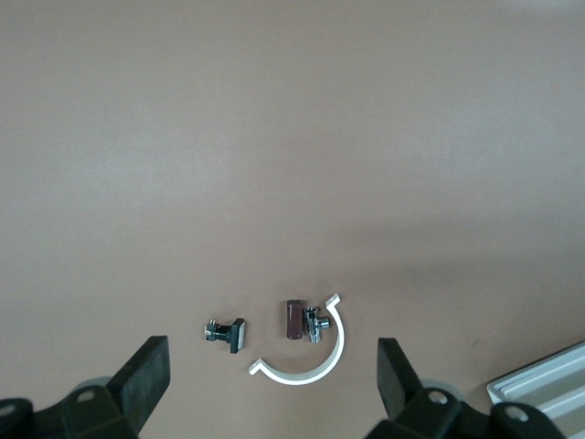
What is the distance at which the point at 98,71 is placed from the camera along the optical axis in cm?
56.4

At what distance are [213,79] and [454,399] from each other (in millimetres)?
579

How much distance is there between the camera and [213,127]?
0.580 m

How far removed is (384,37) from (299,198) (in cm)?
30.1

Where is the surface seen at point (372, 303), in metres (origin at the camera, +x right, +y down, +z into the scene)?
(0.135, 0.139, 0.619)

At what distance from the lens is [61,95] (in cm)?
56.4

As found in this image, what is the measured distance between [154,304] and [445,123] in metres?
0.581

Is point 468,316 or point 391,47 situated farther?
point 468,316

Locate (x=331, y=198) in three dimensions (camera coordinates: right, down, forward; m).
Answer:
(0.061, -0.041, 0.600)

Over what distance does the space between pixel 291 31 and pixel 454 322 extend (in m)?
0.572

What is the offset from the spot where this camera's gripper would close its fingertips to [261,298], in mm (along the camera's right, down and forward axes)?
(-47, 67, 445)

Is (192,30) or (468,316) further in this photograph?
(468,316)

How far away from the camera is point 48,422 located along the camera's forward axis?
102 millimetres

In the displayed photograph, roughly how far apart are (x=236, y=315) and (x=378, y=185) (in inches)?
12.99

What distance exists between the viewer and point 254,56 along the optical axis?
22.56 inches

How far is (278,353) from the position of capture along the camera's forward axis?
0.619 meters

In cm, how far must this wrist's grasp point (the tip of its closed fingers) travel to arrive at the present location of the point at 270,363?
49.2

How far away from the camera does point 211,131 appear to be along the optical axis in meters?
0.581

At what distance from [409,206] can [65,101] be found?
592mm

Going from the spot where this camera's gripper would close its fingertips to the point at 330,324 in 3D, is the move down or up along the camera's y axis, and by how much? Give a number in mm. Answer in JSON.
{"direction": "down", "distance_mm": 112}

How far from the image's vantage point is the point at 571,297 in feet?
2.091

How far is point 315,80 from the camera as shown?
22.88 inches

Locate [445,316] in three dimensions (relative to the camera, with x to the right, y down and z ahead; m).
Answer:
(0.267, 0.166, 0.628)

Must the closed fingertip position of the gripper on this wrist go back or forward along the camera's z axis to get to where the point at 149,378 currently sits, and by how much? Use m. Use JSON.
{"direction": "back", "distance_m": 0.032}

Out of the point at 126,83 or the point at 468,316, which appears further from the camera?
the point at 468,316
